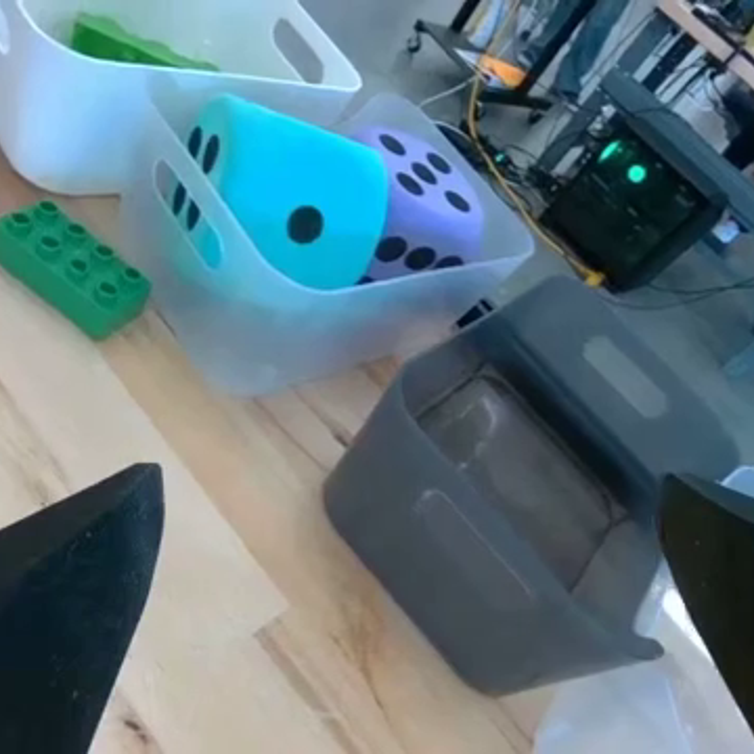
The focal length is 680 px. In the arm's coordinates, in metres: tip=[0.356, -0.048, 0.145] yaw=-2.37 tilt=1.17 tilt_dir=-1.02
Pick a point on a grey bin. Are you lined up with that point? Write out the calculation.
Grey bin: at (533, 428)
Going straight down, the gripper lands at: (153, 753)
Offset right in the image ≈ 0.194 m
Offset up in the image ≈ 0.204 m
Image right, in the arm's axes = (cos(yaw), sin(yaw)) = (cos(-2.37), sin(-2.37)) = (-0.717, -0.697)
Image up, in the arm's axes = (-sin(yaw), cos(yaw)) = (0.697, -0.717)
Move = offset right × image right + offset up × image up = 0.194 × (-0.717, -0.697) + 0.204 × (0.697, -0.717) = (0.003, -0.281) m
Target = tip + move = (0.356, -0.048) + (0.003, -0.281) = (0.359, -0.329) m
Distance to move = √(0.003² + (-0.281)²) = 0.281 m
Lined up (within 0.02 m)? 0.281 ≥ 0.02, so no
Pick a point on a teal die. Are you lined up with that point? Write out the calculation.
Teal die: at (296, 176)
Going straight down, the gripper lands at: (153, 753)
Offset right in the image ≈ -0.004 m
Offset up in the image ≈ 0.197 m
Image right, in the arm's axes = (cos(yaw), sin(yaw)) = (cos(-2.37), sin(-2.37)) = (-0.717, -0.697)
Image up, in the arm's axes = (-sin(yaw), cos(yaw)) = (0.697, -0.717)
Move = offset right × image right + offset up × image up = -0.004 × (-0.717, -0.697) + 0.197 × (0.697, -0.717) = (0.140, -0.138) m
Target = tip + move = (0.356, -0.048) + (0.140, -0.138) = (0.496, -0.186) m
Distance to move = √(0.140² + (-0.138)²) = 0.197 m
Lined up (within 0.02 m)? 0.197 ≥ 0.02, so no
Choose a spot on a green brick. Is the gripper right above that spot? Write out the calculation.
Green brick: at (49, 252)
Going straight down, the gripper lands at: (153, 753)
Offset right in the image ≈ -0.087 m
Offset up in the image ≈ 0.176 m
Image right, in the arm's axes = (cos(yaw), sin(yaw)) = (cos(-2.37), sin(-2.37)) = (-0.717, -0.697)
Image up, in the arm's axes = (-sin(yaw), cos(yaw)) = (0.697, -0.717)
Move = offset right × image right + offset up × image up = -0.087 × (-0.717, -0.697) + 0.176 × (0.697, -0.717) = (0.185, -0.066) m
Target = tip + move = (0.356, -0.048) + (0.185, -0.066) = (0.541, -0.114) m
Distance to move = √(0.185² + (-0.066)²) = 0.196 m
Lined up (within 0.02 m)? 0.196 ≥ 0.02, so no
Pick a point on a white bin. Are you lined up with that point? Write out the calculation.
White bin: at (59, 97)
Going straight down, the gripper lands at: (153, 753)
Offset right in the image ≈ -0.106 m
Offset up in the image ≈ 0.234 m
Image right, in the arm's axes = (cos(yaw), sin(yaw)) = (cos(-2.37), sin(-2.37)) = (-0.717, -0.697)
Image up, in the arm's axes = (-sin(yaw), cos(yaw)) = (0.697, -0.717)
Move = offset right × image right + offset up × image up = -0.106 × (-0.717, -0.697) + 0.234 × (0.697, -0.717) = (0.239, -0.094) m
Target = tip + move = (0.356, -0.048) + (0.239, -0.094) = (0.595, -0.142) m
Distance to move = √(0.239² + (-0.094)²) = 0.257 m
Lined up (within 0.02 m)? 0.257 ≥ 0.02, so no
